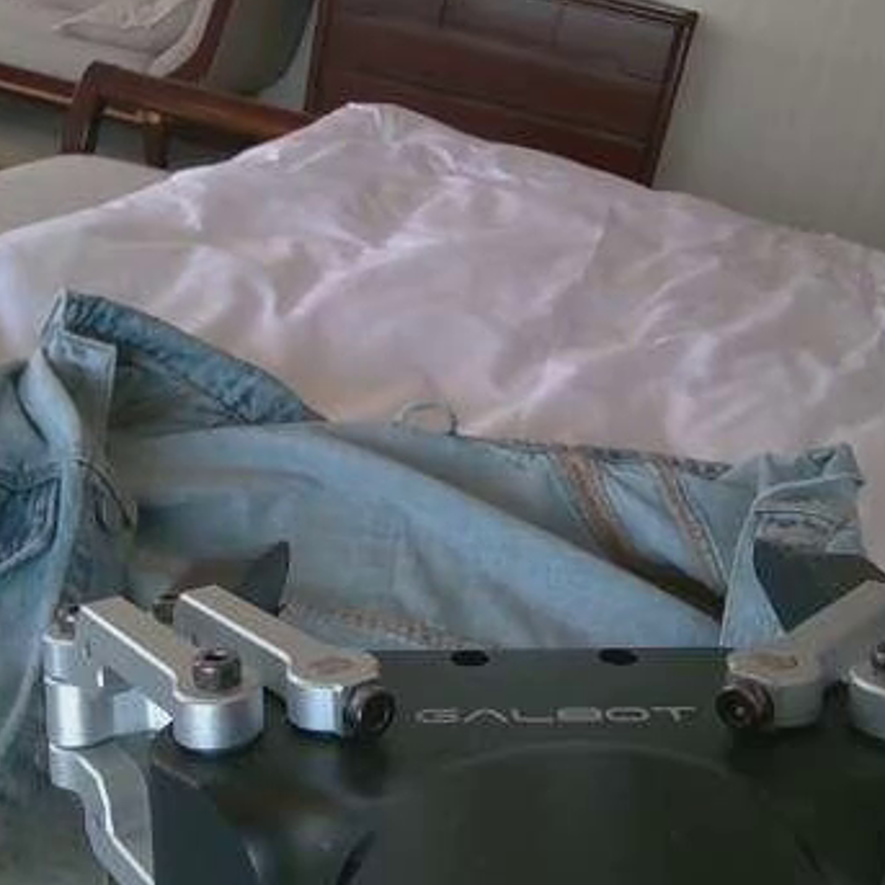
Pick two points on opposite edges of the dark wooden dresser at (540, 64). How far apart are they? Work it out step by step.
Real size ≈ 113.1 cm
Edges: (318, 19), (675, 92)
Size in the image = √((675 - 318)² + (92 - 19)²) = 364 px
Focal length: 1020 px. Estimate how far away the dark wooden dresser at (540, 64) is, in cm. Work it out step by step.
Distance = focal length × real size / size in the image = 1020 × 113.1 / 364 = 316.9 cm
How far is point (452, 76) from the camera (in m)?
3.170
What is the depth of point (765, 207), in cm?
358.8
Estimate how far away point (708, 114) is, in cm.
353.2
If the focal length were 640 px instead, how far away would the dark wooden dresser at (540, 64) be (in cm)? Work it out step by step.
Distance = focal length × real size / size in the image = 640 × 113.1 / 364 = 198.9 cm
